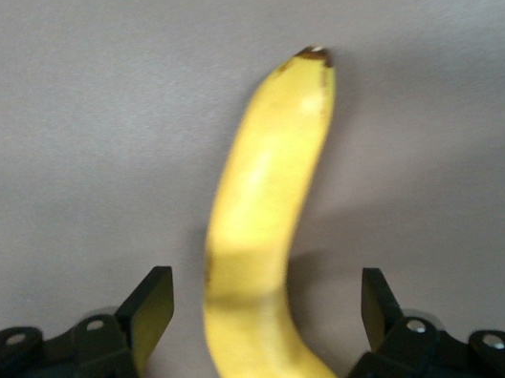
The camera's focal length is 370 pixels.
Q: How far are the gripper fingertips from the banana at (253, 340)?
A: Looks like 20 mm.
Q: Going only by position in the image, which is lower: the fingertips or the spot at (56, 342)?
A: The spot at (56, 342) is lower in the image.
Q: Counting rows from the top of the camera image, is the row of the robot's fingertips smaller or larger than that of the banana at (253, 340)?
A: The row number is smaller for the robot's fingertips.
